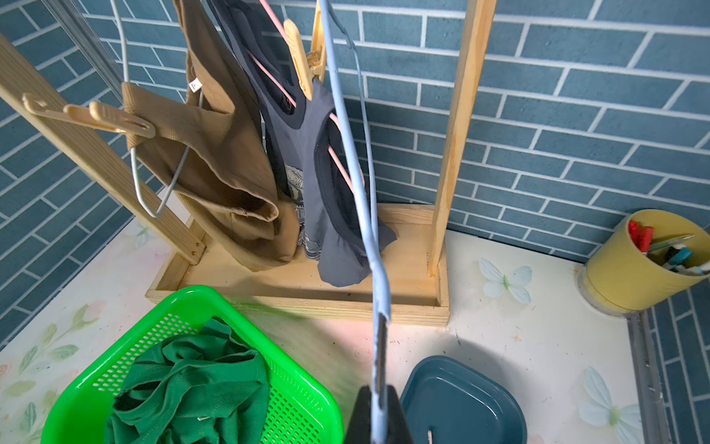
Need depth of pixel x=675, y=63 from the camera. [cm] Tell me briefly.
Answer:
About 31.1 centimetres.
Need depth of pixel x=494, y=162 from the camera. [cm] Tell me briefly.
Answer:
About 48.3 centimetres.
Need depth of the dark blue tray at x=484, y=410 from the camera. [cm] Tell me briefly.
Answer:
About 40.8 centimetres.
